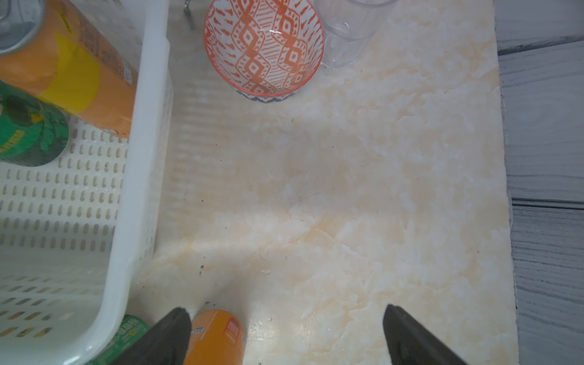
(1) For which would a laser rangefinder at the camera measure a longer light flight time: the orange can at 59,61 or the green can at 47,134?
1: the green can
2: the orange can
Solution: 1
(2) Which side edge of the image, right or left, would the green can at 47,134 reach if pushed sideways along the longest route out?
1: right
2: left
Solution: 1
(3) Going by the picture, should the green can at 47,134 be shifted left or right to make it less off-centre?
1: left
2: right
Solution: 2
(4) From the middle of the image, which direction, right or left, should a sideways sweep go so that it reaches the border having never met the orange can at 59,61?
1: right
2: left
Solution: 1
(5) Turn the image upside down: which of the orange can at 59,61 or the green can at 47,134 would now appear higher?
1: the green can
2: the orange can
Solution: 1
